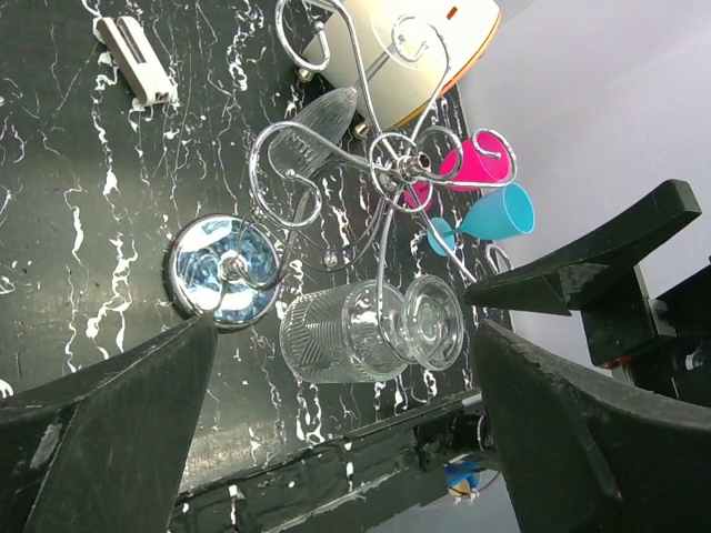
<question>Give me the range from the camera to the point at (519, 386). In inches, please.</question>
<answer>4 inches</answer>
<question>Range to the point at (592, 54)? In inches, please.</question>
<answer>31 inches</answer>
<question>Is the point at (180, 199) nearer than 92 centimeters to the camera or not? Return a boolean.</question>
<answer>True</answer>
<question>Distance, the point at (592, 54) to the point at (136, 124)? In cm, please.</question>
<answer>79 centimeters</answer>
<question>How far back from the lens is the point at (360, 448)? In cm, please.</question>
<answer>60 centimeters</answer>
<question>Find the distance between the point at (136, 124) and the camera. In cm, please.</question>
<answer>51 centimeters</answer>
